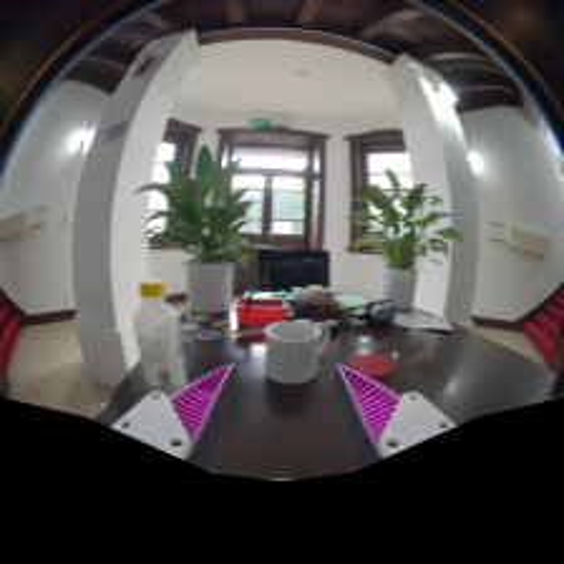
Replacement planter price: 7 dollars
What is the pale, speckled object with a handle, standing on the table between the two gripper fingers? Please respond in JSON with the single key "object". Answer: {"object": "mug"}
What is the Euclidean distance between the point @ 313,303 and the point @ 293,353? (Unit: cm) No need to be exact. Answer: 39 cm
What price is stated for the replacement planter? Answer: 7 dollars
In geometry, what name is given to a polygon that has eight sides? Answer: A polygon with eight sides is called an octagon.
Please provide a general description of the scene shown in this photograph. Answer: The photograph shows a dark, glossy table holding various items, with the magenta fingers of a gripper in the foreground. Two potted plants with green leaves stand toward the back of the table. Beyond them is a white-walled room with pillars, dark-framed windows and a glazed door.
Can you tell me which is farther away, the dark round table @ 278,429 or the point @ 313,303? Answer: the point @ 313,303
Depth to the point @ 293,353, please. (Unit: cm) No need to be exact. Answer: 31 cm
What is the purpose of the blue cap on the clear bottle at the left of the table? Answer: The bottle's cap is yellow, not blue.
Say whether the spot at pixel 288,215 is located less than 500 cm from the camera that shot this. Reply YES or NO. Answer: YES
